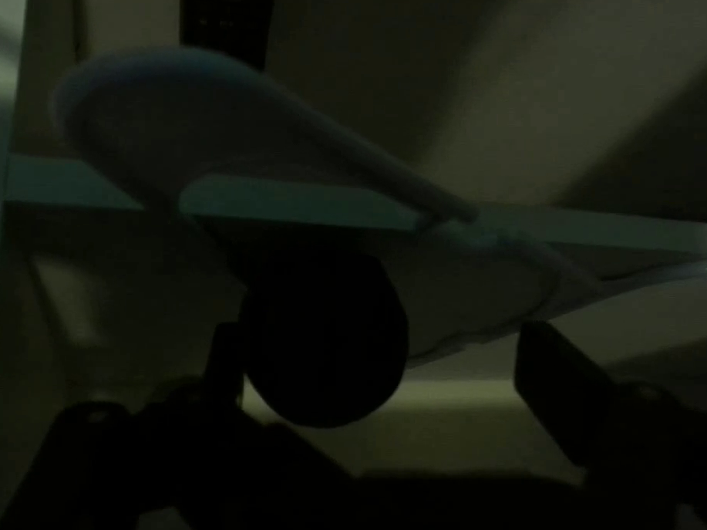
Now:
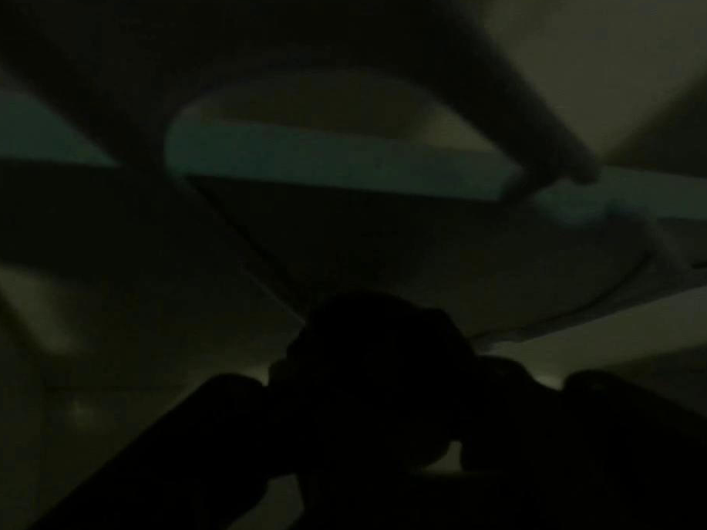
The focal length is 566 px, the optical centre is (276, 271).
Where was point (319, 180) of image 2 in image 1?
[283, 217]
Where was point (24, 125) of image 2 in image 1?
[86, 183]
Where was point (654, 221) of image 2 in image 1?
[539, 245]
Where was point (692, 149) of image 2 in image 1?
[665, 171]
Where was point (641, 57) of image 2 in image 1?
[603, 93]
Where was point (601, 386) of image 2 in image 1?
on the gripper
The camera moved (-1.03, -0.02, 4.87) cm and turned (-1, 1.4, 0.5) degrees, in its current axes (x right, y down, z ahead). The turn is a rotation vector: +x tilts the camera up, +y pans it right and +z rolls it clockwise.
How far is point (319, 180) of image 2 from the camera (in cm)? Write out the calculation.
In image 1: (283, 217)
Lens distortion: small
With the camera's turn undone = (283, 217) rotated by (1, -1.4, -0.5) degrees = (269, 207)
Parallax in x = 269 - 319 = -50 px
Pixels from centre = 269 - 276 = -7 px
Depth = (focal length · move right - pixels from centre · move ahead) / parallax = (566 · (-1.03) - (-7) · 4.87) / (-50) = (-582.98 - (-34.09)) / (-50) = -548.89 / (-50) = 11.0 cm
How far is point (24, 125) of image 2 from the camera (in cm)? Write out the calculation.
In image 1: (86, 183)
Lens distortion: small
With the camera's turn undone = (86, 183) rotated by (1, -1.4, -0.5) degrees = (69, 174)
Parallax in y = 174 - 125 = 49 px
Pixels from centre = 174 - 271 = -97 px
Depth = (focal length · move down - pixels from centre · move ahead) / parallax = (566 · (-0.02) - (-97) · 4.87) / 49 = (-11.32 - (-472.39)) / 49 = 461.07 / 49 = 9.4 cm
